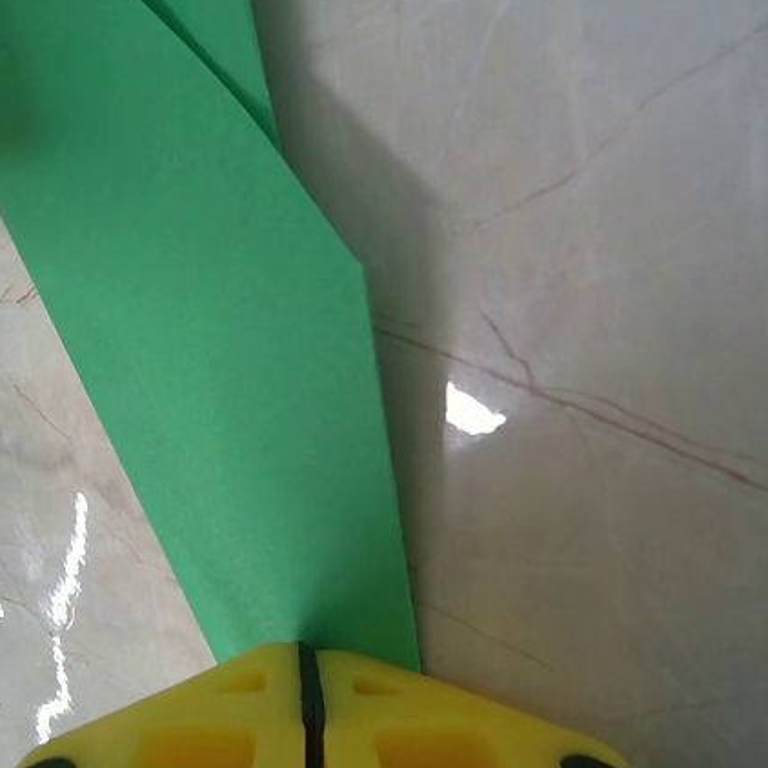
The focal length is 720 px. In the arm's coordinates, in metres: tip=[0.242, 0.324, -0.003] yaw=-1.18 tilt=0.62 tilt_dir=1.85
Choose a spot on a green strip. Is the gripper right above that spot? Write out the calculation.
Green strip: pixel (201, 290)
Where the gripper would land: (319, 681)
Error right in the picture ≈ -0.009 m
Error up in the picture ≈ 0.051 m
Picture right, in the arm's axes = (cos(yaw), sin(yaw)) = (cos(-1.18), sin(-1.18)) = (0.381, -0.925)
Picture up, in the arm's axes = (-sin(yaw), cos(yaw)) = (0.925, 0.381)
Move = error right × picture right + error up × picture up = -0.009 × (0.381, -0.925) + 0.051 × (0.925, 0.381) = (0.044, 0.028) m
Goal = tip + move = (0.242, 0.324) + (0.044, 0.028) = (0.286, 0.352) m
Distance to move = √(0.044² + 0.028²) = 0.052 m
Lined up (within 0.02 m)? 0.052 ≥ 0.02, so no
